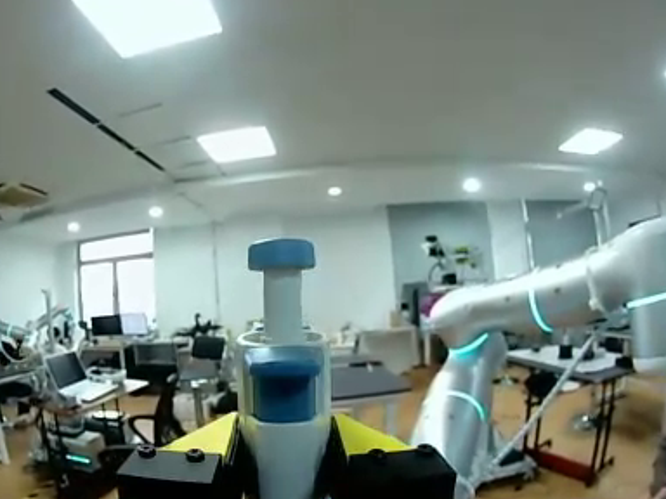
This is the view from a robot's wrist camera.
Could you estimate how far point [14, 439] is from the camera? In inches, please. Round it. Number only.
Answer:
85
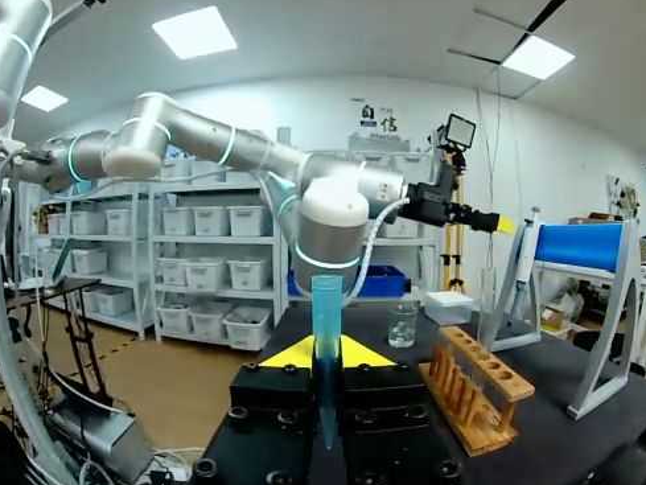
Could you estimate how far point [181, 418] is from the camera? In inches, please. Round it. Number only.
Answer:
46
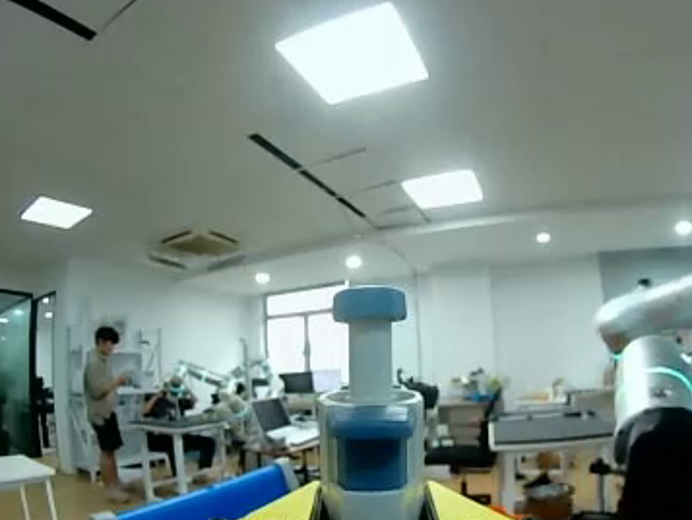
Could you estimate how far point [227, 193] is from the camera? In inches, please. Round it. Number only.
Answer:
132
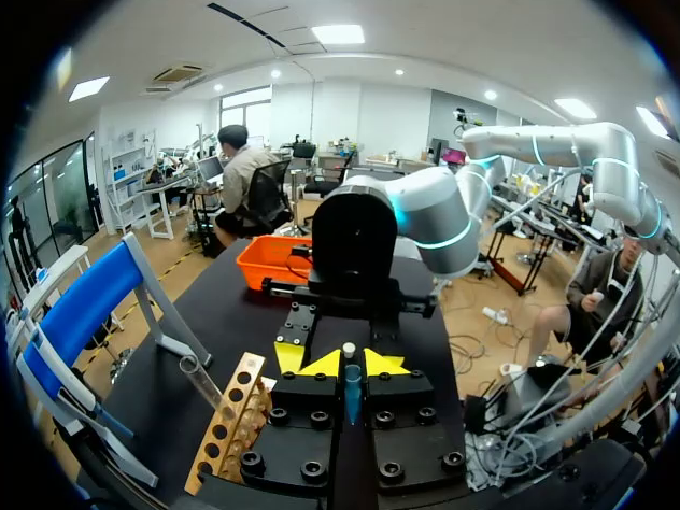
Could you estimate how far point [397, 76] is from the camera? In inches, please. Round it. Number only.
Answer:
135
